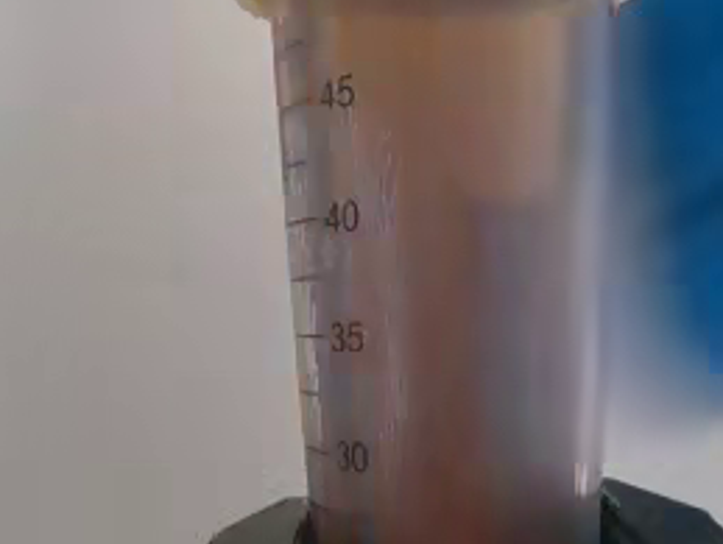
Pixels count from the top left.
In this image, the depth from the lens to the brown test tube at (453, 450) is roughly eight centimetres.
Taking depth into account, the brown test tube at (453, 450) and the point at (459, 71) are three centimetres apart.
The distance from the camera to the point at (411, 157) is eight centimetres.
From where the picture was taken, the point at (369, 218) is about eight centimetres away.
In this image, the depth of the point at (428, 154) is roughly eight centimetres.
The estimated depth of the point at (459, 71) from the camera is eight centimetres.
